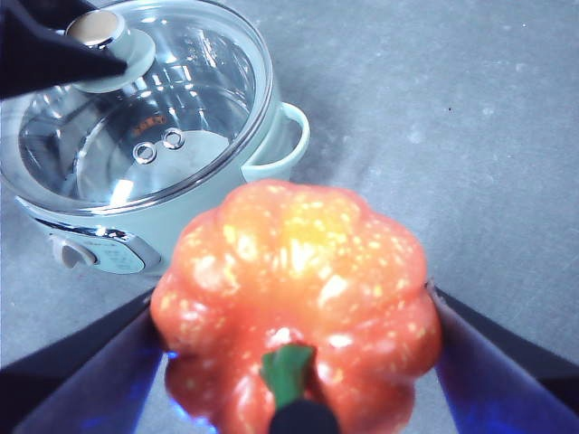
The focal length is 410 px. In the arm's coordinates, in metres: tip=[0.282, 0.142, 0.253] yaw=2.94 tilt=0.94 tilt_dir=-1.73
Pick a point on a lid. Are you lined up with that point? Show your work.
Lid: at (182, 108)
Going straight down, the gripper lands at: (296, 294)
Error right in the picture ~ -0.139 m
Error up in the picture ~ 0.297 m
Picture right, in the arm's axes = (cos(yaw), sin(yaw)) = (cos(2.94), sin(2.94)) = (-0.980, 0.200)
Picture up, in the arm's axes = (-sin(yaw), cos(yaw)) = (-0.200, -0.980)
Move = error right * picture right + error up * picture up = -0.139 * (-0.980, 0.200) + 0.297 * (-0.200, -0.980) = (0.077, -0.319) m
Goal = tip + move = (0.282, 0.142) + (0.077, -0.319) = (0.359, -0.177) m
Distance to move = sqrt(0.077**2 + (-0.319)**2) = 0.328 m
Lined up (within 0.02 m)? 0.328 >= 0.02, so no
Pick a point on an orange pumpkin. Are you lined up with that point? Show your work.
Orange pumpkin: at (294, 298)
Going straight down, the gripper lands at: (296, 294)
Error right in the picture ~ 0.002 m
Error up in the picture ~ -0.018 m
Picture right, in the arm's axes = (cos(yaw), sin(yaw)) = (cos(2.94), sin(2.94)) = (-0.980, 0.200)
Picture up, in the arm's axes = (-sin(yaw), cos(yaw)) = (-0.200, -0.980)
Move = error right * picture right + error up * picture up = 0.002 * (-0.980, 0.200) + (-0.018) * (-0.200, -0.980) = (0.002, 0.018) m
Goal = tip + move = (0.282, 0.142) + (0.002, 0.018) = (0.284, 0.160) m
Distance to move = sqrt(0.002**2 + 0.018**2) = 0.018 m
Lined up (within 0.02 m)? 0.018 < 0.02, so yes
